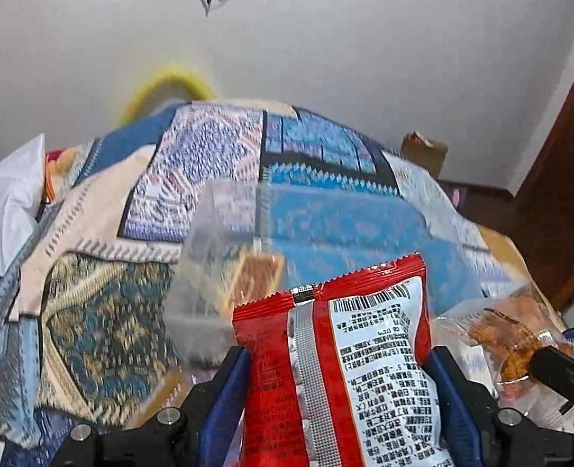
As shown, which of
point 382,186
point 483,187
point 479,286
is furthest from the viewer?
point 483,187

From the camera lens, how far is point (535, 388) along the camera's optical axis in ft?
0.366

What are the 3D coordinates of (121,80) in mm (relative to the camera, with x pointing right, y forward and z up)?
(-681, 1084, 620)

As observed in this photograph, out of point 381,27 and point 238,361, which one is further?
point 381,27

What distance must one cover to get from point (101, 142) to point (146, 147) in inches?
8.40

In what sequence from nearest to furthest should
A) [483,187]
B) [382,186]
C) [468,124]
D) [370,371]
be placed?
[370,371]
[382,186]
[468,124]
[483,187]

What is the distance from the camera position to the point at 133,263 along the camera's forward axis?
1.095 feet

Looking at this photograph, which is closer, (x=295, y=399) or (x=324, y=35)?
(x=295, y=399)

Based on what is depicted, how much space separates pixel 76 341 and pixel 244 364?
0.242m

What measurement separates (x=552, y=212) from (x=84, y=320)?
7.327ft

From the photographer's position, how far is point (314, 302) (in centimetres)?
12.2

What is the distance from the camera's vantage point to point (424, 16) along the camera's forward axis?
109.9 cm

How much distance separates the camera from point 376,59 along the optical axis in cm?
123.3

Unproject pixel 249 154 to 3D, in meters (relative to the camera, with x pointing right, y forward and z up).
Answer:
(-0.058, 0.474, 0.117)

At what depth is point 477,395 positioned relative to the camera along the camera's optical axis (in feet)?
0.235

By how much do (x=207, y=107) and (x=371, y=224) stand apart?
0.354m

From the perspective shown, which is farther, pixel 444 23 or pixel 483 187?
pixel 483 187

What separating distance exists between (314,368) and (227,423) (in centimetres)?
3.3

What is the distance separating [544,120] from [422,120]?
3.112ft

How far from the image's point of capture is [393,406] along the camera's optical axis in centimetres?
7.7

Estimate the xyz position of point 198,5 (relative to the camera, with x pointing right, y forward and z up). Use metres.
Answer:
(-0.369, 0.969, 0.855)

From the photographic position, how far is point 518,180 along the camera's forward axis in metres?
1.787

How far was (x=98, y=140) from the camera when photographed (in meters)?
0.588
